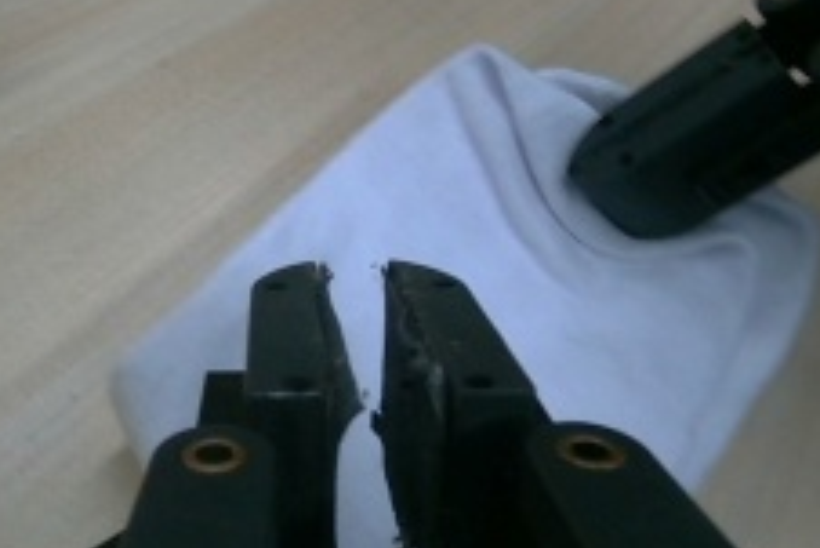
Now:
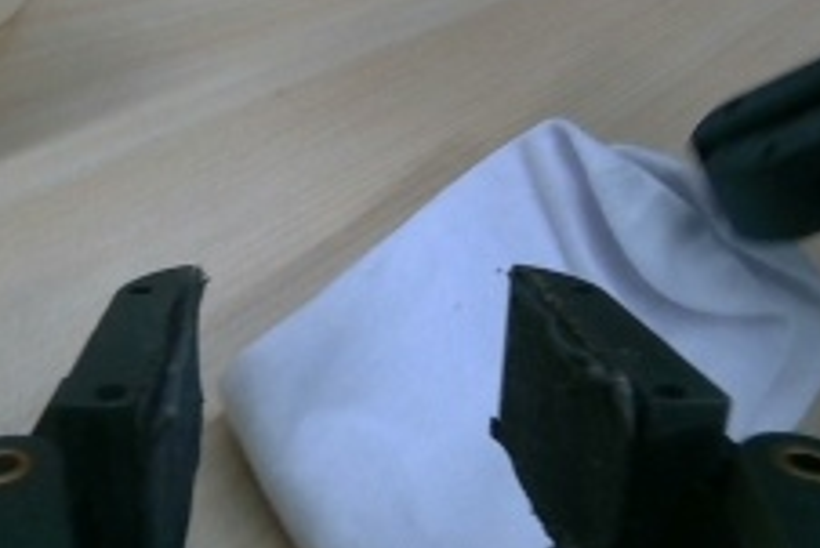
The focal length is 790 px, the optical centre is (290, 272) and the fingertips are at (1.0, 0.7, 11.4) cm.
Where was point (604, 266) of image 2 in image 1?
[542, 210]
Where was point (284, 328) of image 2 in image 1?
[167, 324]
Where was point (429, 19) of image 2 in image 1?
out of view
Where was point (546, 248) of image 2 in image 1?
[479, 192]
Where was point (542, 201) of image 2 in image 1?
[472, 140]
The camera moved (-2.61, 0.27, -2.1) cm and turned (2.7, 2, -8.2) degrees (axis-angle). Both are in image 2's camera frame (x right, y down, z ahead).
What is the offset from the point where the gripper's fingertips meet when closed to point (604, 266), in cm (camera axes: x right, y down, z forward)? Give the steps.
Same point in image 1: (542, 210)
Lens distortion: small
Without the rotation = (542, 210) rotated by (-2.7, -2, 8.2) degrees = (515, 282)
Shift in x = 515 − 604 = -89 px
Pixels from centre = 515 − 290 = 225 px
Depth = (focal length × move right − pixels from centre × move ahead) ÷ shift = (790 × (-2.61) − 225 × (-2.1)) ÷ (-89) = (-2061.9 − (-472.5)) ÷ (-89) = -1589.4 ÷ (-89) = 17.9 cm
Right of the camera = (x − centre x) × depth ÷ focal length = (604 − 290) × 17.9 ÷ 790 = 7.1 cm
Down from the camera = (y − centre y) × depth ÷ focal length = (266 − 272) × 17.9 ÷ 790 = -0.1 cm
Offset = (right, down, depth) − fingertips = (7.1, -0.1, 17.9) − (1.0, 0.7, 11.4) = (6.1, -0.8, 6.5) cm
If I closed now, would that point be between the fingertips? no
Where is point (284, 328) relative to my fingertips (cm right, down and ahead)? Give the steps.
Same point in image 1: (167, 324)
Lens distortion: small
Without the rotation = (167, 324) rotated by (-2.7, -2, 8.2) degrees = (129, 342)
Shift in x = 129 − 284 = -155 px
Pixels from centre = 129 − 290 = -161 px
Depth = (focal length × move right − pixels from centre × move ahead) ÷ shift = (790 × (-2.61) − (-161) × (-2.1)) ÷ (-155) = (-2061.9 − 338.1) ÷ (-155) = -2400 ÷ (-155) = 15.5 cm
Right of the camera = (x − centre x) × depth ÷ focal length = (284 − 290) × 15.5 ÷ 790 = -0.1 cm
Down from the camera = (y − centre y) × depth ÷ focal length = (328 − 272) × 15.5 ÷ 790 = 1.1 cm
Offset = (right, down, depth) − fingertips = (-0.1, 1.1, 15.5) − (1.0, 0.7, 11.4) = (-1.1, 0.4, 4.1) cm
If I closed now, would that point be between the fingertips? no
